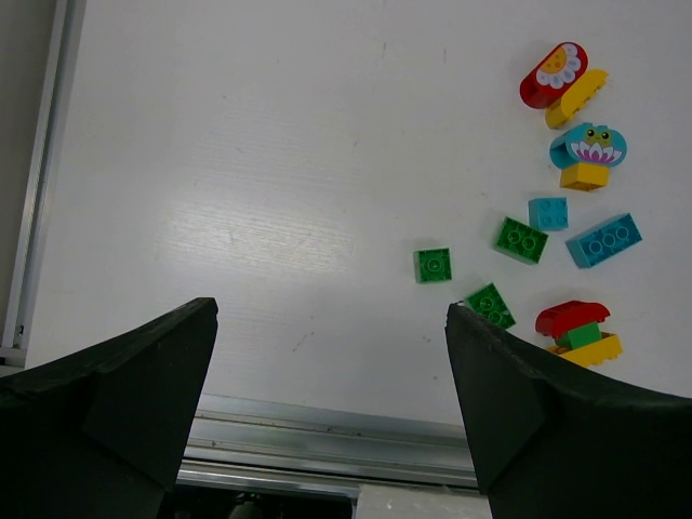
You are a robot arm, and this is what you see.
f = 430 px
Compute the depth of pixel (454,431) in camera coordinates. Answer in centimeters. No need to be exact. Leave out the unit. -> 43
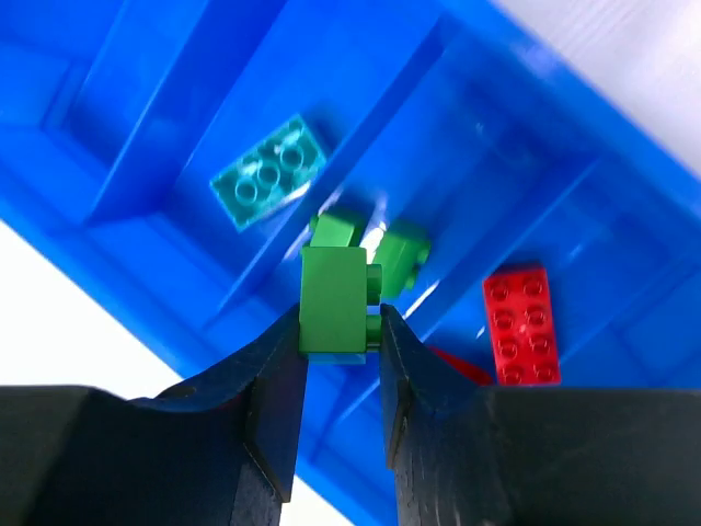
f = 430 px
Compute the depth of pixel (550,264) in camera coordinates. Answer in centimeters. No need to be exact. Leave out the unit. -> 23
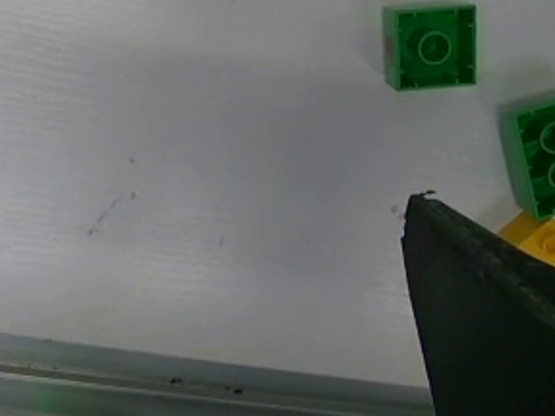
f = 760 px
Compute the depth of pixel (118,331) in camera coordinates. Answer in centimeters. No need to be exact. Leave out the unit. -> 34
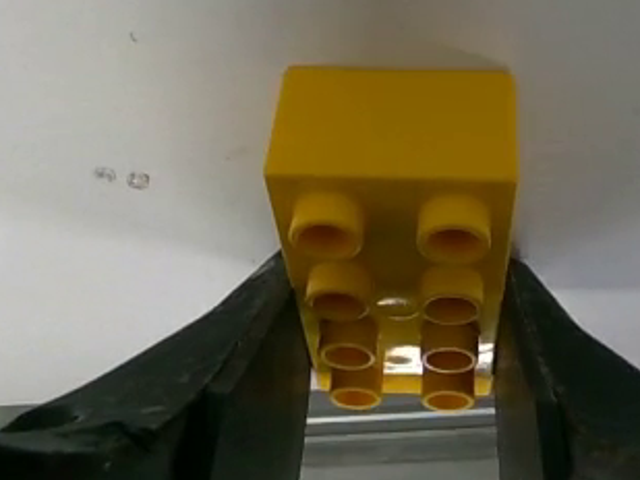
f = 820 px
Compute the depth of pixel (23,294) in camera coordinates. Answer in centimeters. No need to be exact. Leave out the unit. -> 17
